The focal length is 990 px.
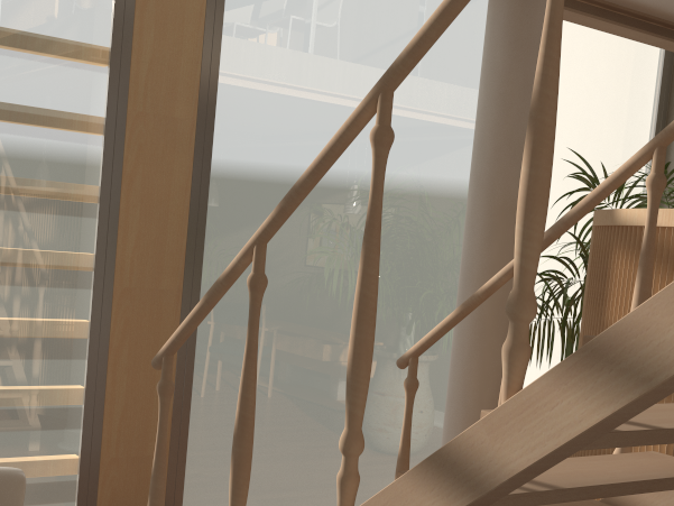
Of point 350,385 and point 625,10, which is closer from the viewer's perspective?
point 350,385

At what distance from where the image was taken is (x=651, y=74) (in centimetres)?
673

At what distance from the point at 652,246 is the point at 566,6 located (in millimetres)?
1586

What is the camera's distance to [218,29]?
4.72 meters

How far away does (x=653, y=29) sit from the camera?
168 inches

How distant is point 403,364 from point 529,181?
169 centimetres

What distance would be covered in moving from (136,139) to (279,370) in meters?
1.41

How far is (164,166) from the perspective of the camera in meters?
4.59

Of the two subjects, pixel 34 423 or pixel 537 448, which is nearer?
pixel 537 448

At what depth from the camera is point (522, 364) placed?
68.6 inches

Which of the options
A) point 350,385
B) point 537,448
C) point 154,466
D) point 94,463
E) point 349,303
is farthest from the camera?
point 349,303

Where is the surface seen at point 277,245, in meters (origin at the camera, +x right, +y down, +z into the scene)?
(-0.30, -0.04, 5.03)

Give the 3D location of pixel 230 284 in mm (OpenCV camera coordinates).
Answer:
(-272, 80, 2525)

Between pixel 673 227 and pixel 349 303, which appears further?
pixel 349 303

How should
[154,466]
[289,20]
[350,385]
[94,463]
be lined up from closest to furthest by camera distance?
[350,385]
[154,466]
[94,463]
[289,20]

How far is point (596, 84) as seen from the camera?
641 centimetres

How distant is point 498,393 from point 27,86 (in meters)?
2.32

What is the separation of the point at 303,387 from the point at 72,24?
215cm

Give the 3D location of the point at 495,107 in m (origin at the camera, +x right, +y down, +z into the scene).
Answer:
(0.53, -0.49, 3.46)

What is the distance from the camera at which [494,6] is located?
11.4ft

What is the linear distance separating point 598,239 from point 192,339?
2.19m

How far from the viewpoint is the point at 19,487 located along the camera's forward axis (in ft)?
8.97

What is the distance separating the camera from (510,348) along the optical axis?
68.7 inches
